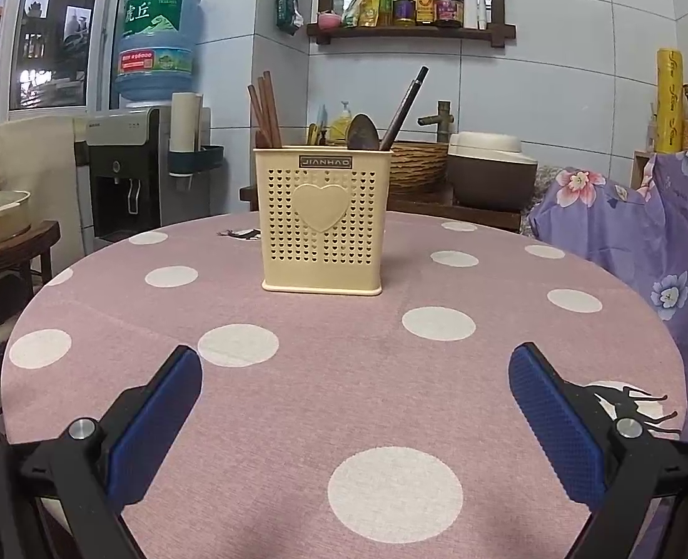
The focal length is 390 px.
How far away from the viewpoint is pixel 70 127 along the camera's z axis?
925mm

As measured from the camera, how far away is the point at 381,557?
0.144 metres

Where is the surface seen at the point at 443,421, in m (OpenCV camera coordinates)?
(0.064, 0.094, 0.235)

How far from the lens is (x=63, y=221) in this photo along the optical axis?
0.975 m

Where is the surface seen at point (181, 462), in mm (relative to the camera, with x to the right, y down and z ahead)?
(-94, 108, 192)

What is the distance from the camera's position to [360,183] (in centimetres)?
37.2

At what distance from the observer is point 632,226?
2.456 feet

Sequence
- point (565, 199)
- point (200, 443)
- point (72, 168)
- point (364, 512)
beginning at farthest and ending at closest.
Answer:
1. point (72, 168)
2. point (565, 199)
3. point (200, 443)
4. point (364, 512)

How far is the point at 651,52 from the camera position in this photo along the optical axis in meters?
0.880

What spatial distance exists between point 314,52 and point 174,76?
1.992ft

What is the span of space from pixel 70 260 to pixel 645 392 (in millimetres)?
1396

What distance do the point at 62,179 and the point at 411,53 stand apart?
50.21 inches

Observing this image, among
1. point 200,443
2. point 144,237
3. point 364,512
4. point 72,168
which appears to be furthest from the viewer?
point 72,168

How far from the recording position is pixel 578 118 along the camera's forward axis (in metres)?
1.091

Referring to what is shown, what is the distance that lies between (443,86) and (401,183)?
515 mm

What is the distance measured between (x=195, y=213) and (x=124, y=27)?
2.156ft

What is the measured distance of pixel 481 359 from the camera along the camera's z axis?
301mm

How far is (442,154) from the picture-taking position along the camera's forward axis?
1006 millimetres

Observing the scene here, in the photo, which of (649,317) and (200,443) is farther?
(649,317)

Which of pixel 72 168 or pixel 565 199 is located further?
pixel 72 168

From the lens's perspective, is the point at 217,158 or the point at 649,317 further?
the point at 217,158

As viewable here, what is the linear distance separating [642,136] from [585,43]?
40.0 centimetres

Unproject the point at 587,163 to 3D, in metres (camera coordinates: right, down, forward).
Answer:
(0.879, -0.398, 1.137)
